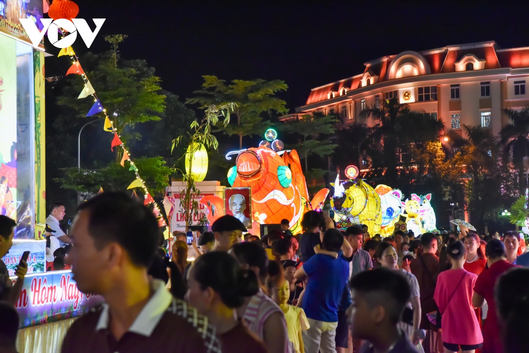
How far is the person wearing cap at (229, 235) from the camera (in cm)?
468.8
